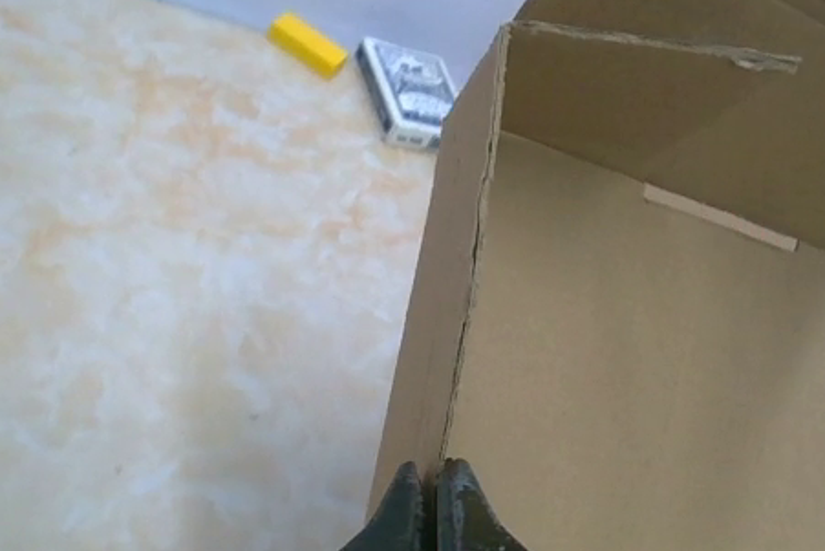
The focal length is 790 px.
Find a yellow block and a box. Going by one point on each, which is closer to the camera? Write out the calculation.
Yellow block: pixel (297, 37), depth ~ 52.5 cm
Box: pixel (782, 440), depth ~ 23.5 cm
Depths: 23.5 < 52.5
Closer: box
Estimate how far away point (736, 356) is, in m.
0.231
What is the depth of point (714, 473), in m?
0.228
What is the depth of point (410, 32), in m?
0.591
